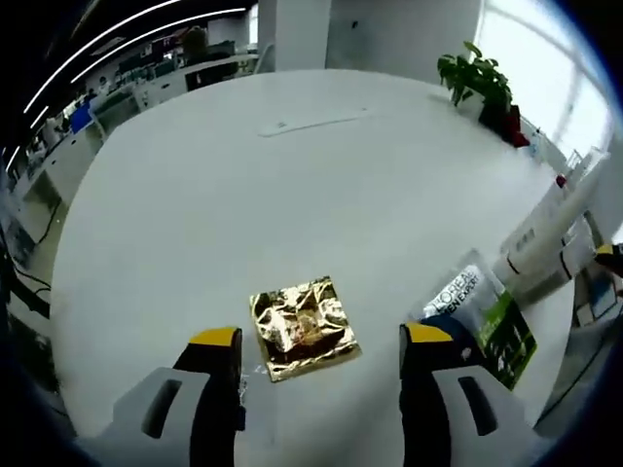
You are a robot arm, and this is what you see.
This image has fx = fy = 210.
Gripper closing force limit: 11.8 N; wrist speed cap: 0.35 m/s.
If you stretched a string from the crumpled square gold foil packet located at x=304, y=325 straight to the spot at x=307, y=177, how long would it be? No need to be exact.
Approximately 16 centimeters.
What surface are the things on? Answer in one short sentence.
They are on a smooth white table.
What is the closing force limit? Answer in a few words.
11.8 N
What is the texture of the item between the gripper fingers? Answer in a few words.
Shiny and crinkled
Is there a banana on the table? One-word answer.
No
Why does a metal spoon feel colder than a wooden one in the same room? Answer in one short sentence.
Metal conducts heat away from your hand faster than wood does.
